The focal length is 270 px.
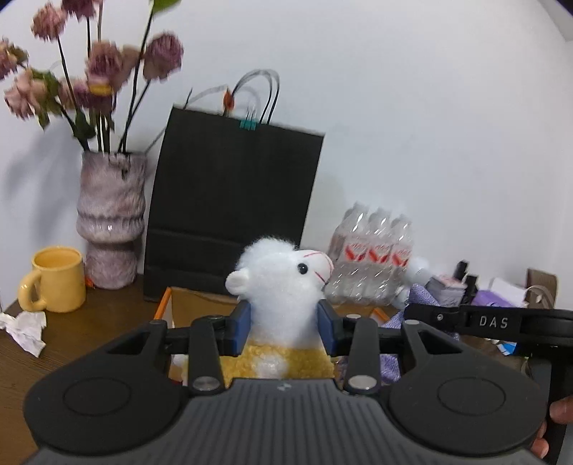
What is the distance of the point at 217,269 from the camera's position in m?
0.434

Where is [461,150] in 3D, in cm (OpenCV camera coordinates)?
(49.0, -24.6, 59.8)

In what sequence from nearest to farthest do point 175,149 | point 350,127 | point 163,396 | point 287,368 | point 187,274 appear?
point 163,396 → point 287,368 → point 175,149 → point 187,274 → point 350,127

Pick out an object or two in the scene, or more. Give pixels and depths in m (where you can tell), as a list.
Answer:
- yellow mug (54,283)
- cardboard box (190,304): 0.354 m
- cloth (419,300)
- black paper bag (229,204): 0.412 m

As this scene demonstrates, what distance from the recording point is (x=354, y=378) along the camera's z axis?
6.1 centimetres

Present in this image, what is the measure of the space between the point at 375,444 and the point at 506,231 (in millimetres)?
1054

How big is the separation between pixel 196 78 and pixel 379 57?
0.406m

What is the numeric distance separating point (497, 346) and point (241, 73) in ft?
2.789

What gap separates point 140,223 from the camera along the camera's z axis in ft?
1.384

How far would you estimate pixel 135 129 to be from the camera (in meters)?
0.436

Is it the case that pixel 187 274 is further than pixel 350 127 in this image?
No

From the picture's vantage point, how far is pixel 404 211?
24.08 inches

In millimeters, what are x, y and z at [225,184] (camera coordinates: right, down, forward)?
(-93, -85, 404)

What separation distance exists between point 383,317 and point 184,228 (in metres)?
0.350

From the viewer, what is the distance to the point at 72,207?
1.448 feet

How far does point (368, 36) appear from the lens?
46.5 cm

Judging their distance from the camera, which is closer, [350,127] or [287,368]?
[287,368]

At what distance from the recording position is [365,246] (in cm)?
55.3
